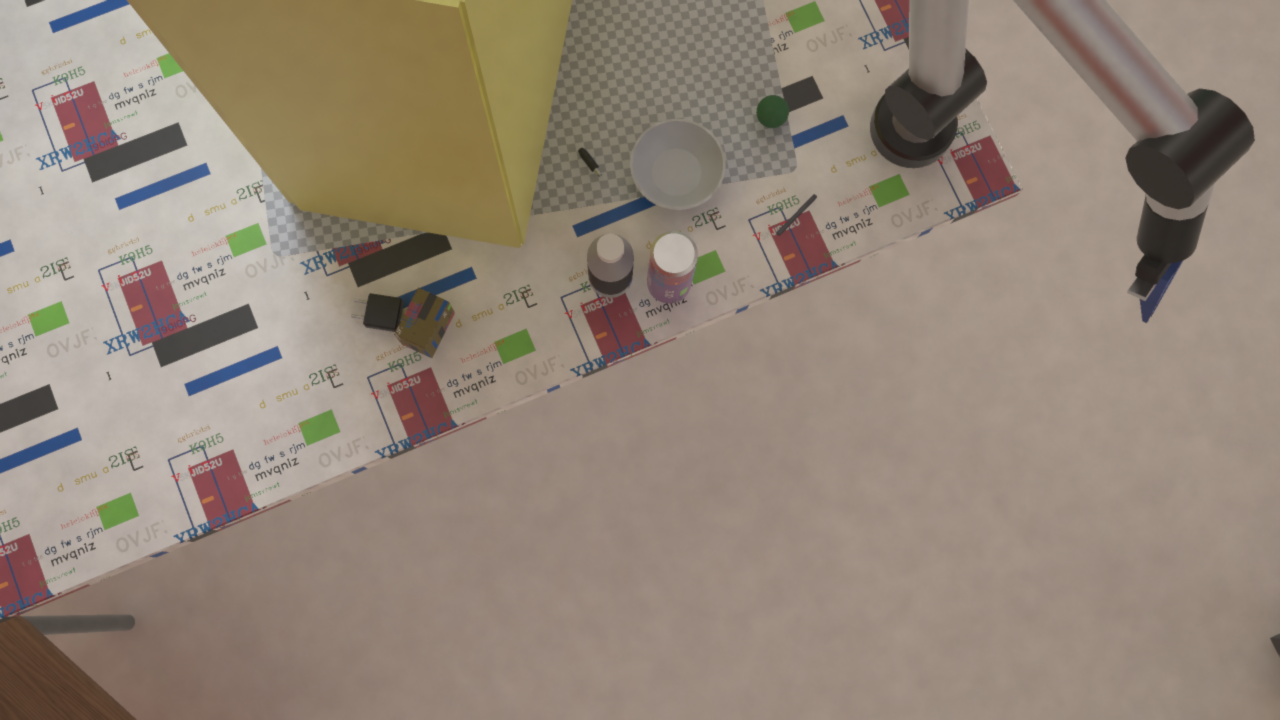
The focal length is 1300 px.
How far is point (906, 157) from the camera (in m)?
1.56
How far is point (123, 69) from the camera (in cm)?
159.1
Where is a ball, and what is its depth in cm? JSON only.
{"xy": [772, 111], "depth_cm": 155.7}
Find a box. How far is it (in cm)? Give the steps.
Pixel: (424, 322)
Edges: (412, 348), (437, 297)
Apparent span = √((437 - 412)² + (348 - 297)²) = 57 px
Physical span ≈ 6.5 cm
Distance from the camera = focal length × physical span / apparent span = 1300 × 6.5 / 57 = 148.2 cm
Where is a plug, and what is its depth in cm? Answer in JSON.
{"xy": [381, 312], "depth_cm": 152.2}
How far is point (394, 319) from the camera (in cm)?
152.1
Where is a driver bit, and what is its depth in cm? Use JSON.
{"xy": [797, 214], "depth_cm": 156.8}
